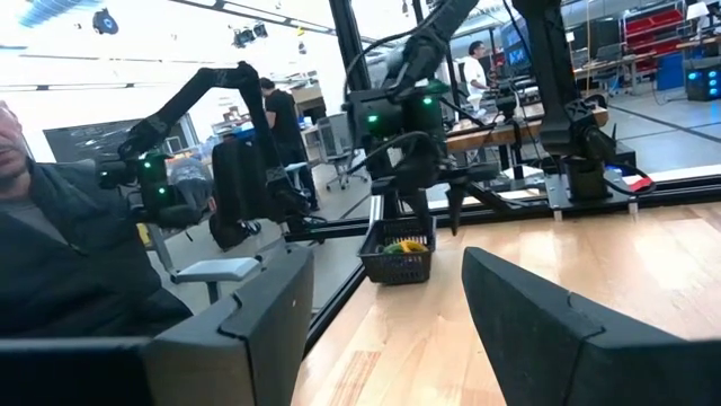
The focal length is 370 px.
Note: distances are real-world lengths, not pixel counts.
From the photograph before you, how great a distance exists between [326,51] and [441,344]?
4884mm

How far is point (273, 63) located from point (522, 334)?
525.7 cm

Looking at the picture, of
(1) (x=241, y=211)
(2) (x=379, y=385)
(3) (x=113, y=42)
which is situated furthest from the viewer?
(3) (x=113, y=42)

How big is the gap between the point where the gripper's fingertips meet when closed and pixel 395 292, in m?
0.431

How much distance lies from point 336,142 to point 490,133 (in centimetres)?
306.2

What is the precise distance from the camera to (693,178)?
0.591 m

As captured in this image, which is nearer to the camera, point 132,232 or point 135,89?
point 132,232

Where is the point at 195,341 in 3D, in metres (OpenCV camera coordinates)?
(-0.025, 0.022, 0.057)

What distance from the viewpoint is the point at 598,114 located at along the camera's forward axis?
589 mm

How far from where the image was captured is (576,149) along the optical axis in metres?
0.594

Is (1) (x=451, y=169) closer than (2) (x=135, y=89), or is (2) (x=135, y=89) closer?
(1) (x=451, y=169)

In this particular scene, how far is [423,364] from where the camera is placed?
36.8 centimetres

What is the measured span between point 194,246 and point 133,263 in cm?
316.4

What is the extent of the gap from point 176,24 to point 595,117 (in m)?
4.851

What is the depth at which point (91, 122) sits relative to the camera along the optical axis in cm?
379.6

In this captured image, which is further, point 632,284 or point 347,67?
point 347,67

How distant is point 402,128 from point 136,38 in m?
4.651

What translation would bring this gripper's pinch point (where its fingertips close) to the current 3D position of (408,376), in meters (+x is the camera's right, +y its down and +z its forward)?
(0.038, 0.152, 0.249)

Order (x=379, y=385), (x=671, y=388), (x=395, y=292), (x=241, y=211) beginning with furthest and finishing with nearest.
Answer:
(x=241, y=211) → (x=395, y=292) → (x=379, y=385) → (x=671, y=388)

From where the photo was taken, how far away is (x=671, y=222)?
51.0cm

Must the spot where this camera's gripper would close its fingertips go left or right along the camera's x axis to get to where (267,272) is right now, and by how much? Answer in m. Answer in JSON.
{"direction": "left", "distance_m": 0.032}

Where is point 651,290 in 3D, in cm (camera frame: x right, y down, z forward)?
(31.3, 9.5, 38.7)

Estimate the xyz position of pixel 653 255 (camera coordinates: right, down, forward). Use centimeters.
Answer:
(36.4, 6.7, 44.7)

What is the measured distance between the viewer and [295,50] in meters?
4.872

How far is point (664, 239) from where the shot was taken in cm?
47.4

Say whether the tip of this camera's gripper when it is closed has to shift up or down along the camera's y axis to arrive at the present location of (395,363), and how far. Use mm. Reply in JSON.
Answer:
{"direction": "down", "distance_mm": 150}

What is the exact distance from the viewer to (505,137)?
1.749 metres
